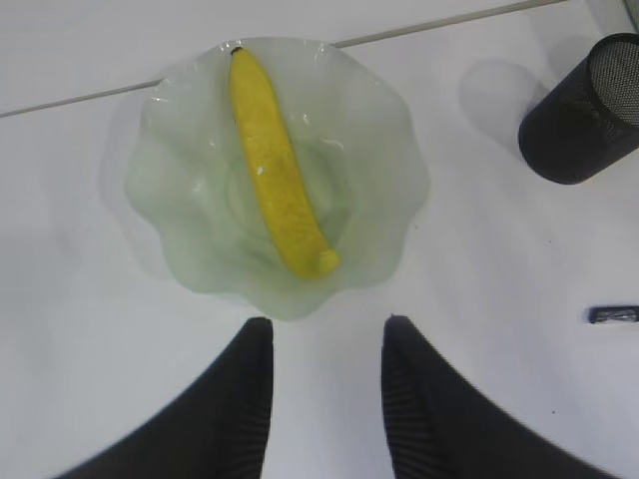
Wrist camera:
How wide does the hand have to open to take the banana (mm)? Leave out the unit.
36

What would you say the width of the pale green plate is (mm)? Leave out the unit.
211

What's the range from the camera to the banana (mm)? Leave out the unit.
340

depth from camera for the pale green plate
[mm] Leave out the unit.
412

